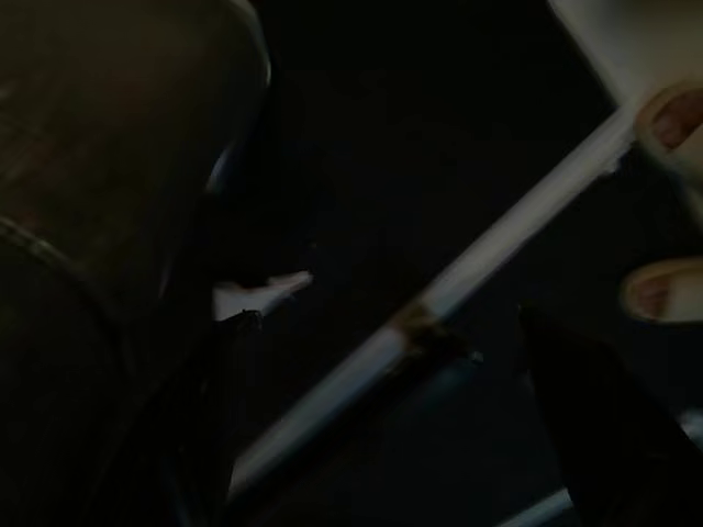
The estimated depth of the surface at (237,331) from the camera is 9.8 centimetres.
